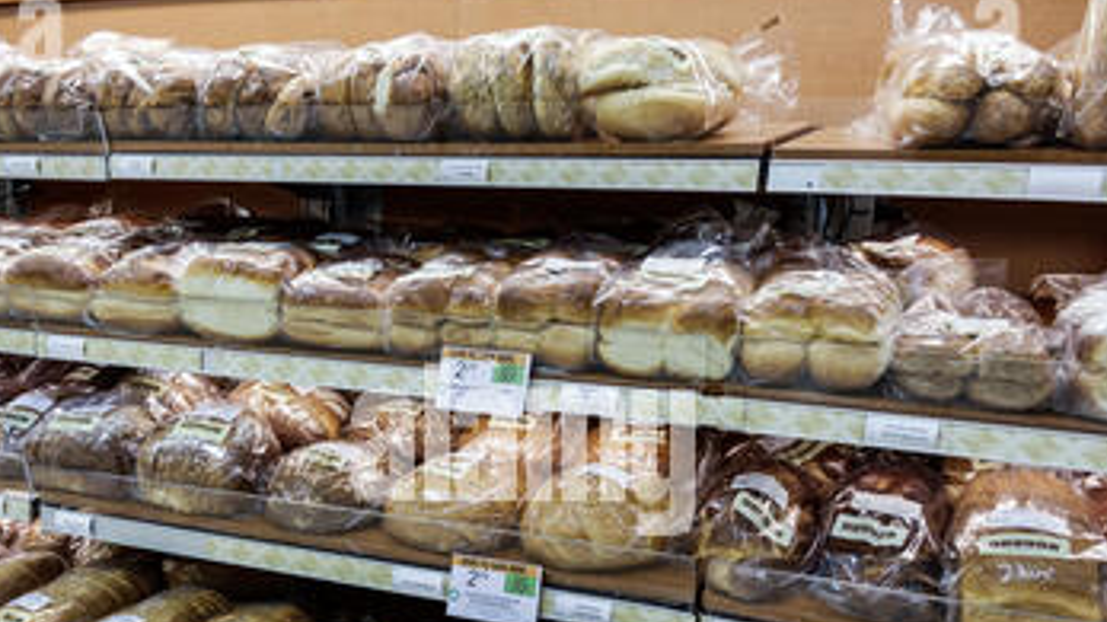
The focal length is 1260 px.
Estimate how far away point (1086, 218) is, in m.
1.629
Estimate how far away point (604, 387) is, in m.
1.366
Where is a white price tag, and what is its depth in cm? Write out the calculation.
Position in the image: (483, 381)
Edges: (438, 381), (527, 384)
Span in the image = √((527 − 438)² + (384 − 381)²) = 89 px
Actual span ≈ 10.1 cm
Depth = focal length × actual span / span in the image = 1260 × 10.1 / 89 = 143.0 cm
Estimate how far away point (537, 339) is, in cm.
140.9
